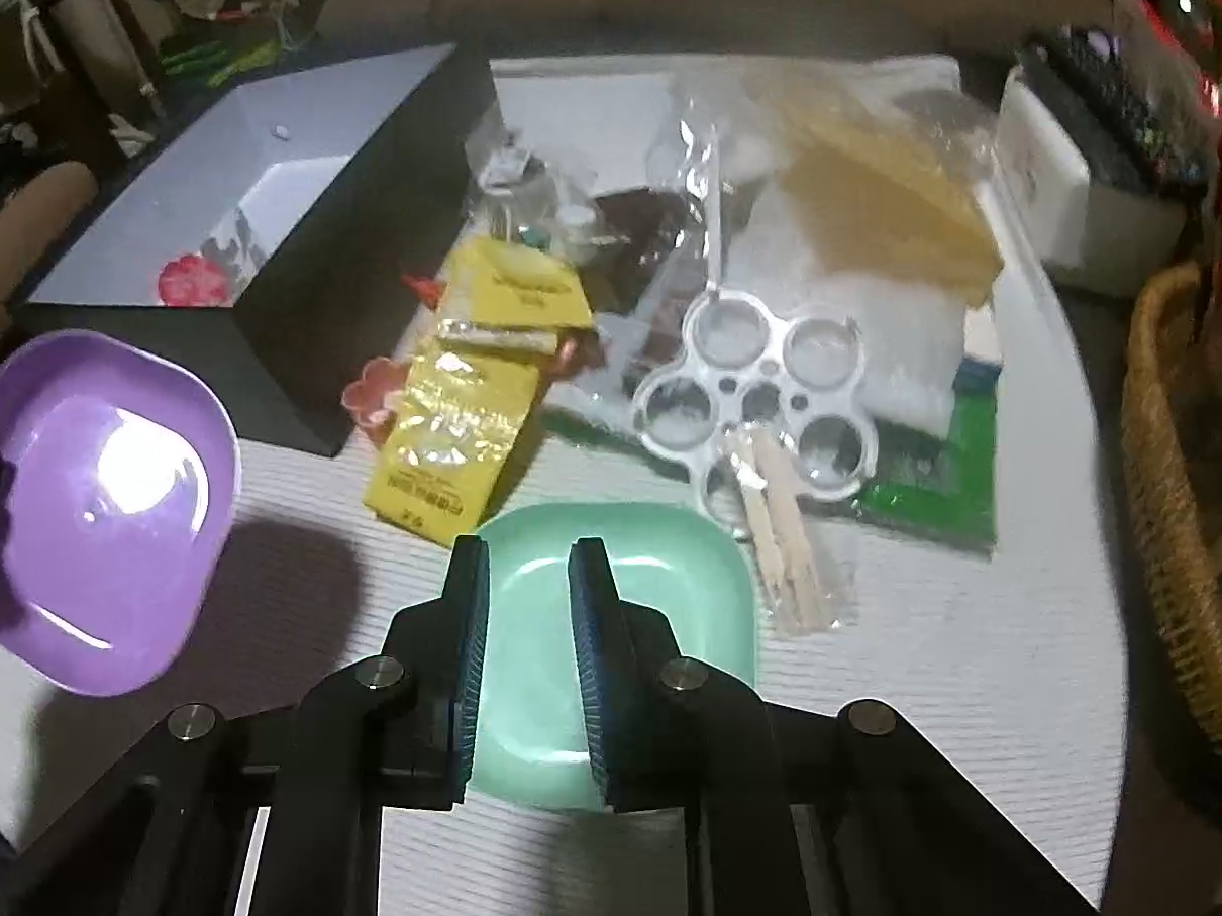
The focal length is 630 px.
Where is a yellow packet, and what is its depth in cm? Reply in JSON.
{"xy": [464, 407], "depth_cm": 29.7}
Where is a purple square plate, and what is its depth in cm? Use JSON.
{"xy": [87, 563], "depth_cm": 19.3}
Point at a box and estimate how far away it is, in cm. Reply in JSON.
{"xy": [295, 180], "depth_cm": 56.6}
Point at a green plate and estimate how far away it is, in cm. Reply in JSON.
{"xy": [677, 563], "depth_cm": 26.1}
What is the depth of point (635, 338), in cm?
32.7
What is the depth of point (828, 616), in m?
0.230
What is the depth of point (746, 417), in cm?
26.6
